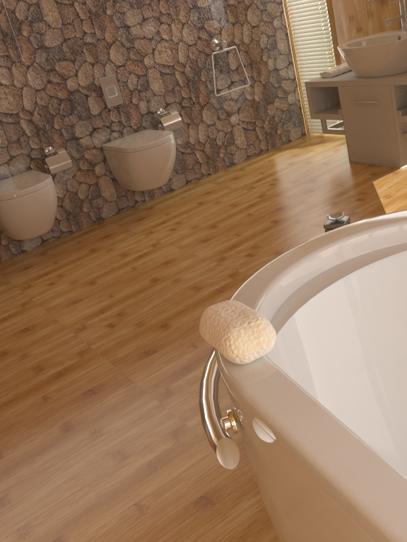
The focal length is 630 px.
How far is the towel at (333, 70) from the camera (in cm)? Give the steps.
Endpoints: (320, 76), (349, 66)
Physical span: about 21.5 cm
Span in the image = sqrt((349 - 320)^2 + (76 - 66)^2) = 31 px
Distance = focal length * physical span / span in the image = 630 * 21.5 / 31 = 436.9 cm
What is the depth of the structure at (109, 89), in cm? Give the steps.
Endpoints: (106, 76), (115, 106)
Physical span: about 21.4 cm
Span in the image = sqrt((115 - 106)^2 + (106 - 76)^2) = 31 px
Distance = focal length * physical span / span in the image = 630 * 21.4 / 31 = 434.9 cm
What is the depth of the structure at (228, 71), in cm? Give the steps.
Endpoints: (218, 46), (218, 96)
Physical span: about 37.5 cm
Span in the image = 96 - 46 = 50 px
Distance = focal length * physical span / span in the image = 630 * 37.5 / 50 = 472.5 cm
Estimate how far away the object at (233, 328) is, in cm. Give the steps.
Endpoints: (208, 307), (265, 354)
Physical span: about 13.3 cm
Span in the image = sqrt((265 - 208)^2 + (354 - 307)^2) = 74 px
Distance = focal length * physical span / span in the image = 630 * 13.3 / 74 = 113.2 cm
